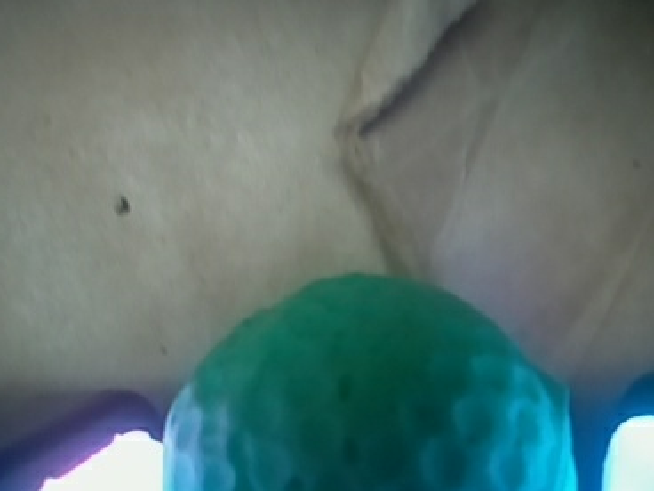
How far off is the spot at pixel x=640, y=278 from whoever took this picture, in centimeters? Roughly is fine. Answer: Roughly 8 cm.
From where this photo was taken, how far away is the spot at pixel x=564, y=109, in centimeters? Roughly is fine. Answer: It's 8 cm away.
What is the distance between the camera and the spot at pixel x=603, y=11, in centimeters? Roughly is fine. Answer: I'd estimate 8 cm.
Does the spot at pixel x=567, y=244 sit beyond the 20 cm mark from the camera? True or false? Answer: False
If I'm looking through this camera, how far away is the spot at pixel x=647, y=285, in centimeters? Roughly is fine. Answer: Approximately 8 cm.
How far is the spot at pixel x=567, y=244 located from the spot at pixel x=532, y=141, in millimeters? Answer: approx 16 mm
